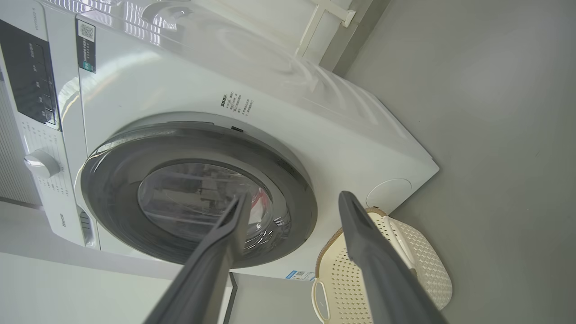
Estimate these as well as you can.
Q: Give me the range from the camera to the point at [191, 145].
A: approximately 13.3in
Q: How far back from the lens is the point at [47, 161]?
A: approximately 15.2in
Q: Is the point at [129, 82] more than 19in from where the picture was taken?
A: nope
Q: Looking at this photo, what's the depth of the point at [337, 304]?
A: approximately 20.2in
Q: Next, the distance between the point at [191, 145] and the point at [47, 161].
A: approximately 11.7in
